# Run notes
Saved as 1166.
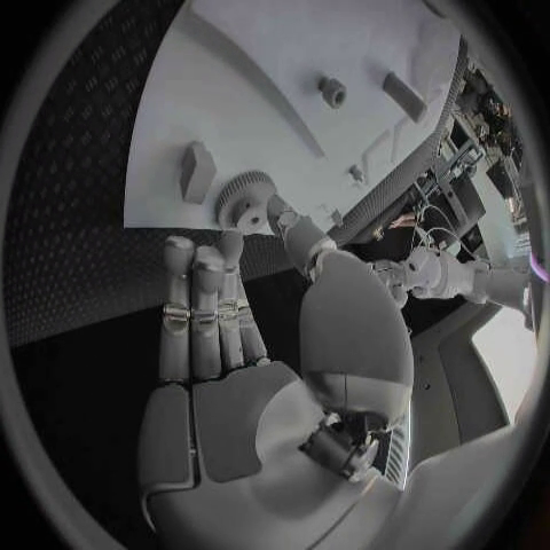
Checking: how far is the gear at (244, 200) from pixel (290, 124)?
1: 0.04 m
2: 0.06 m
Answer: 2
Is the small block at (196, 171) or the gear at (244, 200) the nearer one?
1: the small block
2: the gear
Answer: 1
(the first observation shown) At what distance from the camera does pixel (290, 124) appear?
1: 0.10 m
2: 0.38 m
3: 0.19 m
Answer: 1
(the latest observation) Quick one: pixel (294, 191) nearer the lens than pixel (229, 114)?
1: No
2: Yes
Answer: 1
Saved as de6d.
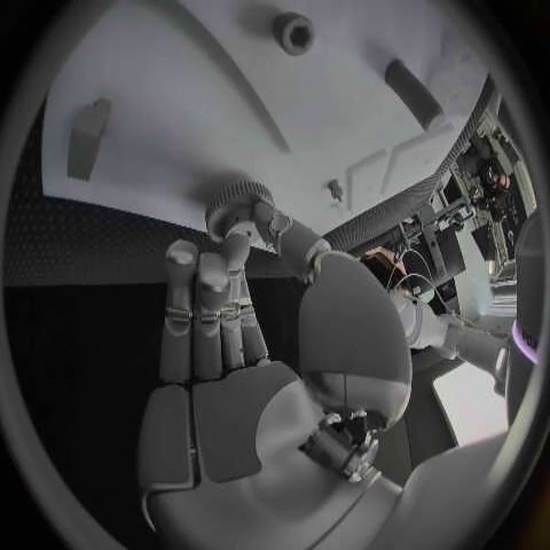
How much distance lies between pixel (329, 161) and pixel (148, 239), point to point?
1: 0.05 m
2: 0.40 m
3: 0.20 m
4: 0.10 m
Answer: 3
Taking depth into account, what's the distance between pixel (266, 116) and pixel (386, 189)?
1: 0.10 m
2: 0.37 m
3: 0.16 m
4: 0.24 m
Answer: 4
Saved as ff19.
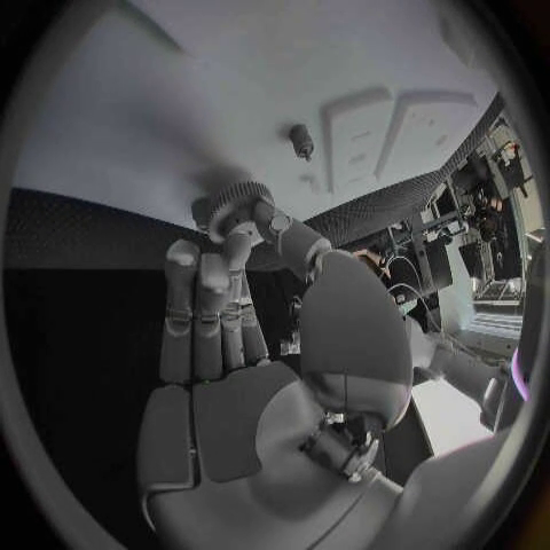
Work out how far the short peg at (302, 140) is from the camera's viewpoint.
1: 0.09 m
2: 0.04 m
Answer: 1
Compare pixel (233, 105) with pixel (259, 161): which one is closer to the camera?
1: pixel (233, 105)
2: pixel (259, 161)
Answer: 1
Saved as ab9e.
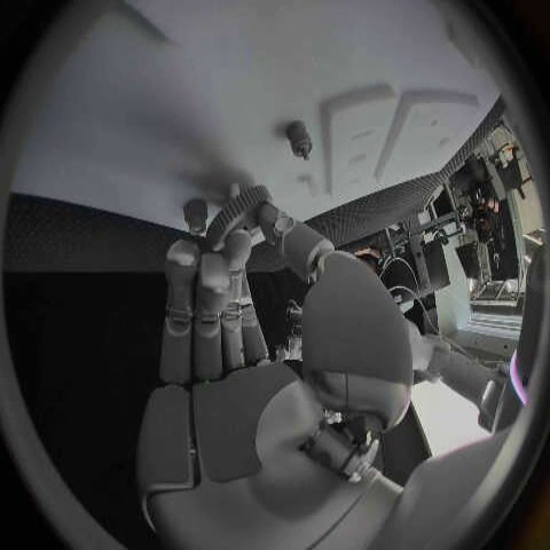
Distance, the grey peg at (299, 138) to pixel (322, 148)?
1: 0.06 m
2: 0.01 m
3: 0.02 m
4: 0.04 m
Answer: 4
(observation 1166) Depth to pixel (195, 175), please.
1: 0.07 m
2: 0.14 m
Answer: 1
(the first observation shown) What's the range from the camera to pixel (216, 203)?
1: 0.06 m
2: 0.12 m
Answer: 2
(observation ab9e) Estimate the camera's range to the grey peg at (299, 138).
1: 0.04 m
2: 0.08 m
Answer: 2
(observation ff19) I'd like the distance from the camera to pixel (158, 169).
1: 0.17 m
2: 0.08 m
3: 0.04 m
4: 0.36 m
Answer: 2
